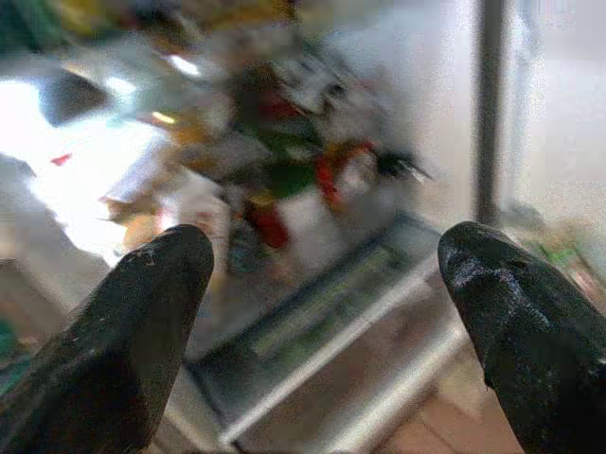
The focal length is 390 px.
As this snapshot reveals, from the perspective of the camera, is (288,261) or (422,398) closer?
(288,261)

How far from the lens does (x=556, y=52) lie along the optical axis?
0.384 m

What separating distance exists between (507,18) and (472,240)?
1.383 ft

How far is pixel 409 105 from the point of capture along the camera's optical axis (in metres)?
0.570

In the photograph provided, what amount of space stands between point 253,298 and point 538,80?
471 millimetres

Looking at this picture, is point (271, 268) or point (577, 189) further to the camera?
point (271, 268)

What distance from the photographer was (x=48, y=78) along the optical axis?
1.275 ft

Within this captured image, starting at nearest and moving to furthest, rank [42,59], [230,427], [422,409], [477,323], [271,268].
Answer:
[477,323], [42,59], [230,427], [271,268], [422,409]

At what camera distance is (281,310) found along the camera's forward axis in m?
0.623

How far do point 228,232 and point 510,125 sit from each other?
38.6 cm

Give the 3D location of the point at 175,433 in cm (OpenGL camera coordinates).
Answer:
(-14.6, -23.6, -43.4)

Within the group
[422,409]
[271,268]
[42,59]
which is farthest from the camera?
[422,409]

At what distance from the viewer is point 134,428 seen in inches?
2.61

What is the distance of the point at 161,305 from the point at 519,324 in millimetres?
64

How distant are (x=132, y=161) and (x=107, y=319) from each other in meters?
0.442

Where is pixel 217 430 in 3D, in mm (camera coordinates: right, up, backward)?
(-114, -268, -501)

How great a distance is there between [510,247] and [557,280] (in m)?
0.013

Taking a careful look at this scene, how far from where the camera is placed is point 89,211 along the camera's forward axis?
45.5cm

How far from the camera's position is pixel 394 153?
0.640 metres

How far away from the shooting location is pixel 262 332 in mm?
601

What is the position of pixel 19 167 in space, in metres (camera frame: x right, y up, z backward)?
(-0.293, 0.059, -0.397)

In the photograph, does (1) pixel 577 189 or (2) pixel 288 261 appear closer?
(1) pixel 577 189

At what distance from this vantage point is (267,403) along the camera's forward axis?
0.522 meters
